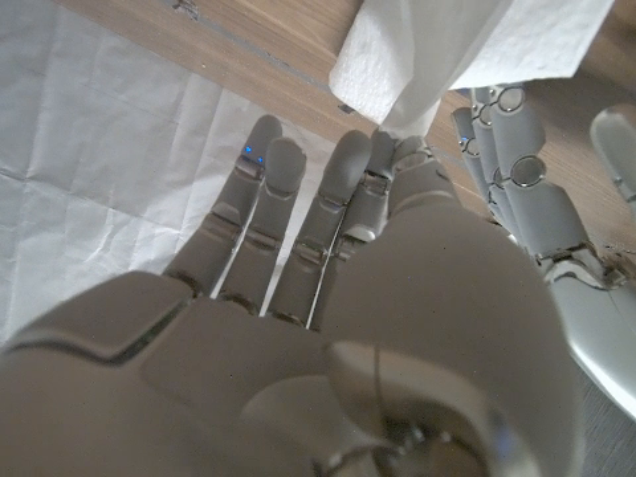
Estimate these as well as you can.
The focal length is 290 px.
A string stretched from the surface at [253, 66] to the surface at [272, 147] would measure 267 millimetres.
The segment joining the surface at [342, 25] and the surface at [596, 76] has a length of 130 millimetres.
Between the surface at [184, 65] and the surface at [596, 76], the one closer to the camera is the surface at [596, 76].
